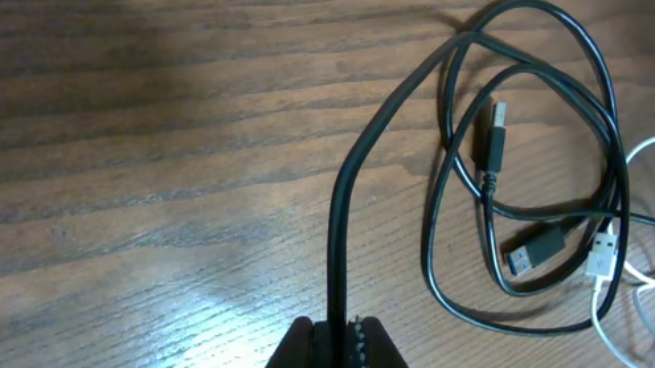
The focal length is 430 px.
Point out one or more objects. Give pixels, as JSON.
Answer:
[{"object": "black cable", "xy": [342, 203]}]

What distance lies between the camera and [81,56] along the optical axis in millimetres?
140

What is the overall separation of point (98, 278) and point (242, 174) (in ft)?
0.198

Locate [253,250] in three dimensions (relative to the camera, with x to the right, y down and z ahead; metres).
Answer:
(-0.029, 0.026, 0.167)

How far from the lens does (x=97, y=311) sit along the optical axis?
0.479ft

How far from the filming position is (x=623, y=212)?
24.5 cm

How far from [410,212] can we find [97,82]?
5.28 inches

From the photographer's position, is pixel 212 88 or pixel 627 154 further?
pixel 627 154

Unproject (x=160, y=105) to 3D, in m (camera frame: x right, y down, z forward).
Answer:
(-0.058, -0.027, 0.151)

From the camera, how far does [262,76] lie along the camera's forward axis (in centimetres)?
16.5

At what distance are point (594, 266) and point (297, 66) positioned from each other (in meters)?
0.207

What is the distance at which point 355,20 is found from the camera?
0.180 meters

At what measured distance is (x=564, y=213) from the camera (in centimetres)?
23.5

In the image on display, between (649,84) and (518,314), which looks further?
(649,84)

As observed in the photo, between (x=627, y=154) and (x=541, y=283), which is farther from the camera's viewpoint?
(x=627, y=154)

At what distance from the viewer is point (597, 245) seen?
246mm

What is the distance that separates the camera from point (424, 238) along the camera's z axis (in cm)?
20.0

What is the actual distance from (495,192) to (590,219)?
7.9 cm
